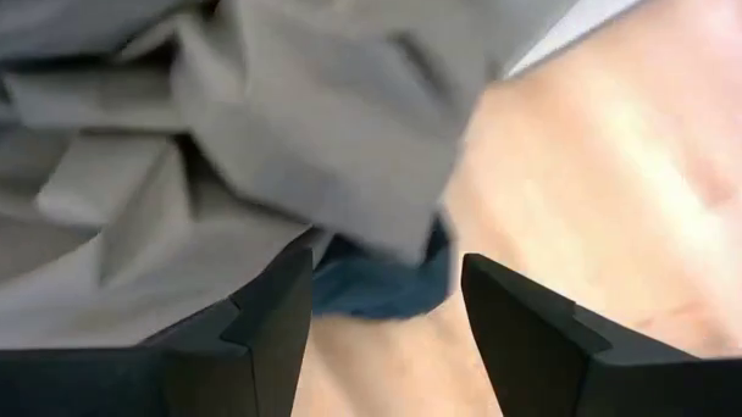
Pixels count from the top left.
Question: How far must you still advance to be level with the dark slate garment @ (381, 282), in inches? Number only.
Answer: 3.3

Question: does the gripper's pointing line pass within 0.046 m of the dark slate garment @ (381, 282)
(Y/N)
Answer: N.

